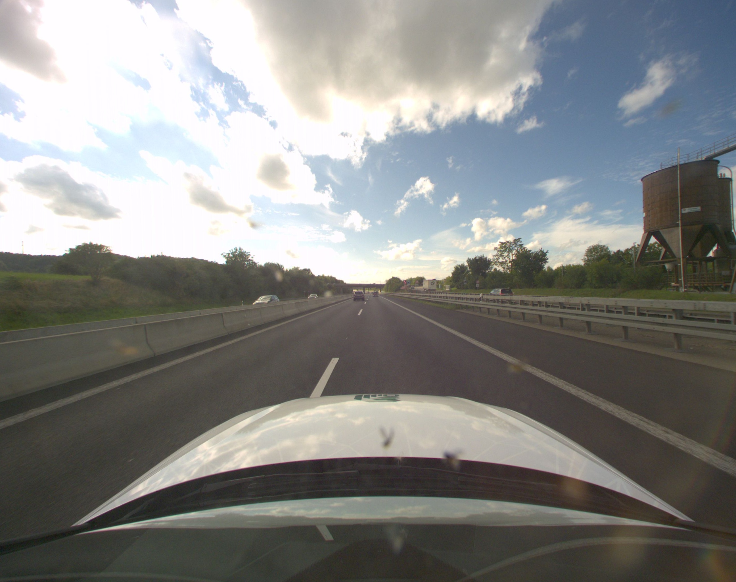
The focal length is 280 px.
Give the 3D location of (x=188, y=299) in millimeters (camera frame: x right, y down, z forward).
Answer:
(-25555, 1337, 38033)

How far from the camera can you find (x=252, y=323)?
12547mm

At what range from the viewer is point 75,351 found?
5175 mm

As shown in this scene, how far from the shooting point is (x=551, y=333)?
945cm

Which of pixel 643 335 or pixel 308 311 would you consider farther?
pixel 308 311

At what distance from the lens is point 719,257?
32.4 meters

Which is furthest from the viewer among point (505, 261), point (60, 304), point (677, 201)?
point (505, 261)

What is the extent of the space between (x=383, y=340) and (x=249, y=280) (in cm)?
5320

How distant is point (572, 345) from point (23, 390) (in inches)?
437

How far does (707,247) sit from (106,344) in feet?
200

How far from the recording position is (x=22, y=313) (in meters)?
19.5

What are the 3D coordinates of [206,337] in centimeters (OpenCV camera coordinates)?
(-540, 154, 893)

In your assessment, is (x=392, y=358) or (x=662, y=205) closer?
(x=392, y=358)

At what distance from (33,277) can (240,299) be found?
29.2m

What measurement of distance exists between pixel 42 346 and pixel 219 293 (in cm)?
4639

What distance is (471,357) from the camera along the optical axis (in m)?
6.30

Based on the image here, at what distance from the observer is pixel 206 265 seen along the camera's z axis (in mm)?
49631

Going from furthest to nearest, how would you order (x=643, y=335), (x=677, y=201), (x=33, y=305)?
(x=677, y=201) > (x=33, y=305) > (x=643, y=335)

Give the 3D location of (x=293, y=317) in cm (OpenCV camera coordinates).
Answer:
(-496, 172, 1721)

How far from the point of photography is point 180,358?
21.4ft

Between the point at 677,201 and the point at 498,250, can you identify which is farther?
the point at 498,250

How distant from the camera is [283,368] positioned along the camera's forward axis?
5.65 metres

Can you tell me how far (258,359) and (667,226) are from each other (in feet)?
157
